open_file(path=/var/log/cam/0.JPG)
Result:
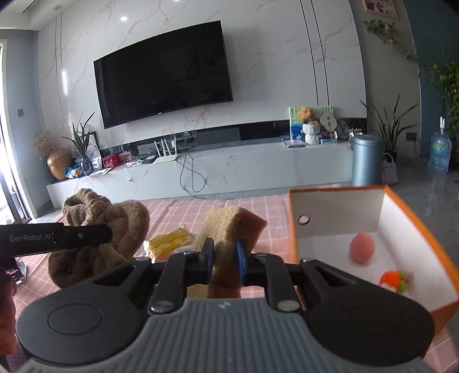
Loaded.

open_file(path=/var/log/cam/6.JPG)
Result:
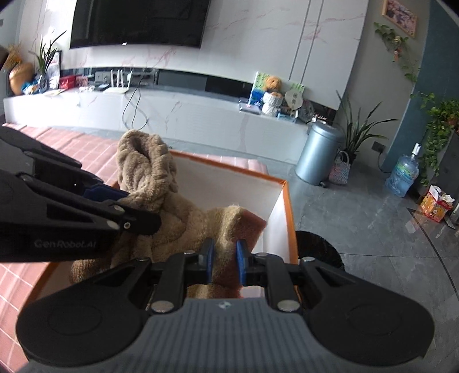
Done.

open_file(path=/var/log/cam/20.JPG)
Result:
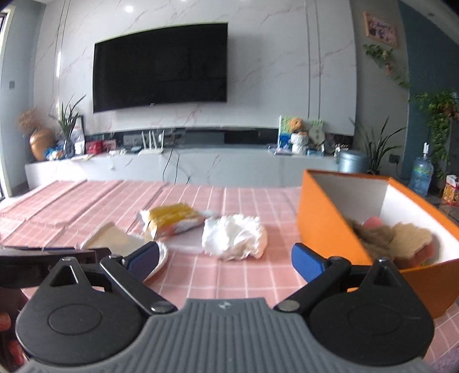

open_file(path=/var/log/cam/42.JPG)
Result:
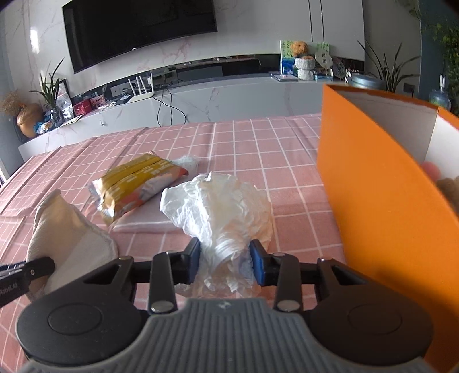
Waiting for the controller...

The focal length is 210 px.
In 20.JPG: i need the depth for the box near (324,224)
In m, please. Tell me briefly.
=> That's 0.26 m.
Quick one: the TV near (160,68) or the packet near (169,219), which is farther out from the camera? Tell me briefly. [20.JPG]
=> The TV is further.
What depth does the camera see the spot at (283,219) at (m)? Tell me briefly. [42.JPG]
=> Its depth is about 0.22 m.
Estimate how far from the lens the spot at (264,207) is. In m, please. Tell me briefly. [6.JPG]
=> Its depth is about 0.33 m.
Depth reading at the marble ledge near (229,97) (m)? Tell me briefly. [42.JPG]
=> Roughly 1.32 m.
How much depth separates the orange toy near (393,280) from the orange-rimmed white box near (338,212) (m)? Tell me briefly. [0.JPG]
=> 0.15 m more distance.
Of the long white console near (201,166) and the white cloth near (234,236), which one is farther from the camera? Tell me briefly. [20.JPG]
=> The long white console lies farther out.
